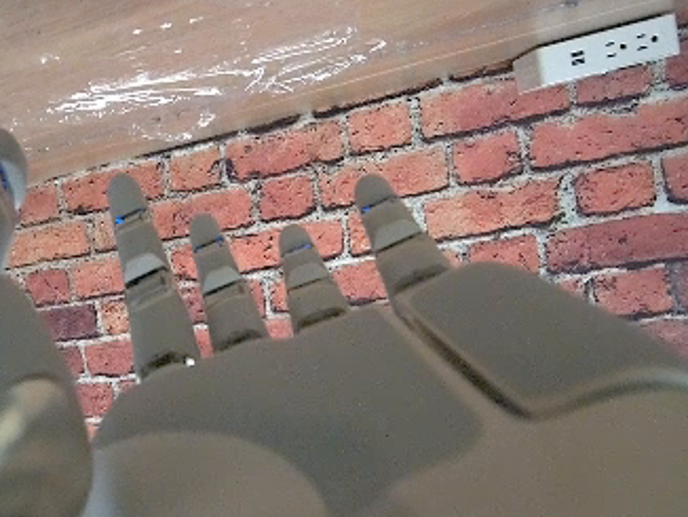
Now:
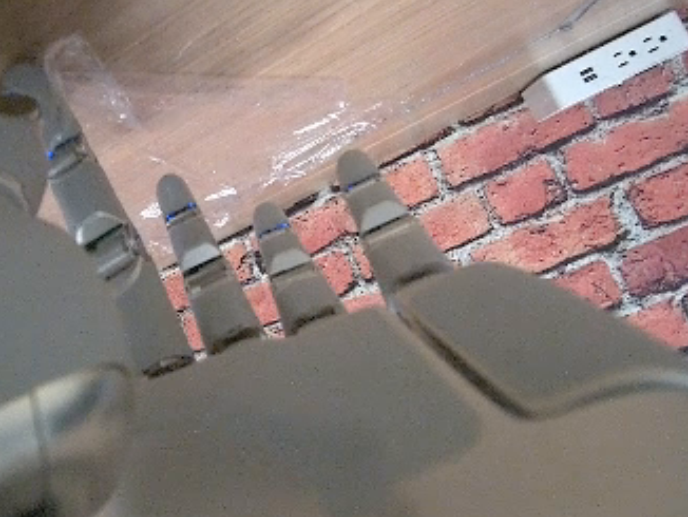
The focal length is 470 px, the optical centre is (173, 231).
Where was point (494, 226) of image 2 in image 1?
[451, 184]
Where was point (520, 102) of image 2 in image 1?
[509, 70]
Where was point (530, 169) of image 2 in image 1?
[499, 138]
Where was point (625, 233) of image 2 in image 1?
[561, 215]
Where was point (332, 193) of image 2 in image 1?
[313, 118]
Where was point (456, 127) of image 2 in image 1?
[445, 81]
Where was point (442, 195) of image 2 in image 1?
[413, 143]
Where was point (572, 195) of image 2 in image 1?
[528, 170]
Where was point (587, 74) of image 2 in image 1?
[577, 57]
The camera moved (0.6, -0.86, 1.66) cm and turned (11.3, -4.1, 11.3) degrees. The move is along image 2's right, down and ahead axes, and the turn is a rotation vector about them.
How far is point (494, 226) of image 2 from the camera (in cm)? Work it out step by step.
Same point in image 1: (451, 184)
Lens distortion: small
Without the rotation = (451, 184) rotated by (-11.3, 4.1, -11.3) degrees = (488, 217)
Parallax in y = 217 - 226 = -9 px, too small to triangulate
Estimated depth: about 64.2 cm
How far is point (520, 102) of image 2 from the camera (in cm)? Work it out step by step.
Same point in image 1: (509, 70)
Lens distortion: small, but non-square pixels can throw off triangulation
Estimated depth: about 64.0 cm
